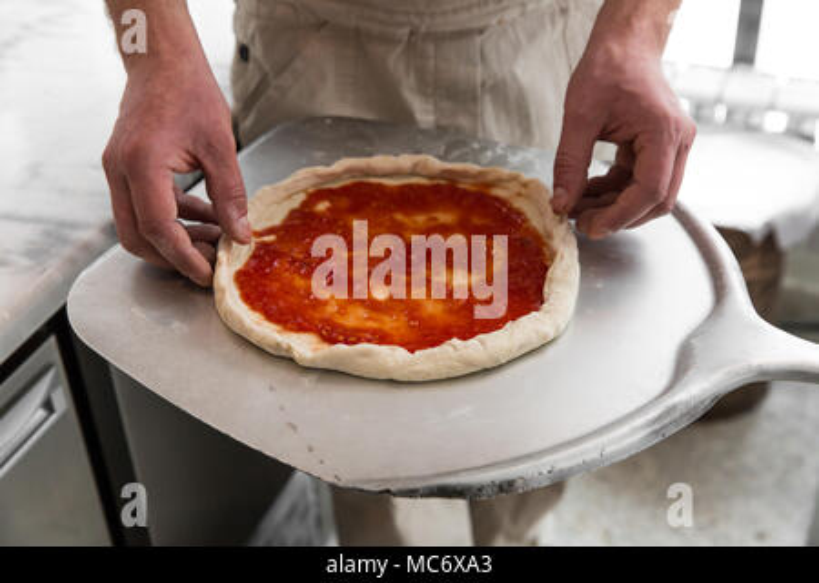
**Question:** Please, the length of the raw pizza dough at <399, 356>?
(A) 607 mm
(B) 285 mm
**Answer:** (B) 285 mm

